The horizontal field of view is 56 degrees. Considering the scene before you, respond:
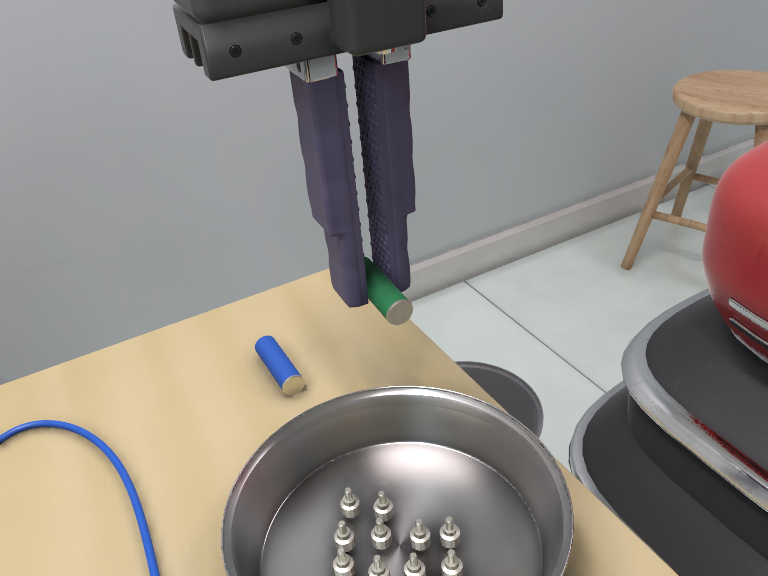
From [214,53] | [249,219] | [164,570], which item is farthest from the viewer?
[249,219]

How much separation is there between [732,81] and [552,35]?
0.433 meters

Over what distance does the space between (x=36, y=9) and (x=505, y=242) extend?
1189 mm

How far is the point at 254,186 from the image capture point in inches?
57.80

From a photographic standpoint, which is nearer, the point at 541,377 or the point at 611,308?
the point at 541,377

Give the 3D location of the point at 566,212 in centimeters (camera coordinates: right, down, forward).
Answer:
(49.6, -20.5, 194.5)

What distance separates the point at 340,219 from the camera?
332 millimetres

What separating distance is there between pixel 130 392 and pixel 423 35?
11.71 inches

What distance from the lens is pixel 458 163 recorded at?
5.579 feet

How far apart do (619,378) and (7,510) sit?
1.336m

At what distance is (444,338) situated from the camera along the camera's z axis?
167.9cm

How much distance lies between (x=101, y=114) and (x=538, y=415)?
903 mm

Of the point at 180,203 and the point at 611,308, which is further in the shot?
the point at 611,308

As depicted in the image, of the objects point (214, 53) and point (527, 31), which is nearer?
point (214, 53)

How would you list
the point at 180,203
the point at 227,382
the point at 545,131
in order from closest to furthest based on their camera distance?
the point at 227,382
the point at 180,203
the point at 545,131

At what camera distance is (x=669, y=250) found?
6.271 ft

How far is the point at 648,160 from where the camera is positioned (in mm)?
2030

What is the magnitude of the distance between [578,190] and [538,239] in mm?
174

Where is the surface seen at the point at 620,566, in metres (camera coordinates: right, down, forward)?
(0.106, 0.125, 0.321)

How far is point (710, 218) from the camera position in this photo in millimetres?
485

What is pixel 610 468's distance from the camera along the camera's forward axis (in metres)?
0.558

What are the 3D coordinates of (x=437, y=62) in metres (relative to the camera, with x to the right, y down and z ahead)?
(0.116, -0.487, 1.545)

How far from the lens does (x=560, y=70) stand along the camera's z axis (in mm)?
1722
